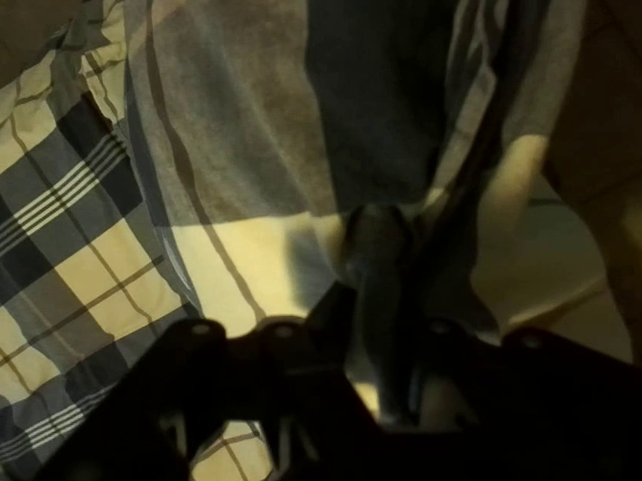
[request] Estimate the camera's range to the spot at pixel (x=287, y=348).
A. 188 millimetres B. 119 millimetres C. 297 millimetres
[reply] B. 119 millimetres
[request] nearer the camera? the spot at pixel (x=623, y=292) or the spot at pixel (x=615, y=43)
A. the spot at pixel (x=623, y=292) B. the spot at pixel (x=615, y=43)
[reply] B. the spot at pixel (x=615, y=43)
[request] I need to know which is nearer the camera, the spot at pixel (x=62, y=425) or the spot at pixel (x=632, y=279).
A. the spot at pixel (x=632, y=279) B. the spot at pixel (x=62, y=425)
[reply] B. the spot at pixel (x=62, y=425)
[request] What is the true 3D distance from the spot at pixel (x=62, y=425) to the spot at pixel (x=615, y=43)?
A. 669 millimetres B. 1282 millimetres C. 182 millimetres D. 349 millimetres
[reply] B. 1282 millimetres
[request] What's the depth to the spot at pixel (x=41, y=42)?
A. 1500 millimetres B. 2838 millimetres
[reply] A. 1500 millimetres
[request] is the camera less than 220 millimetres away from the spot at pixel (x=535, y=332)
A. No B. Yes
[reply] B. Yes
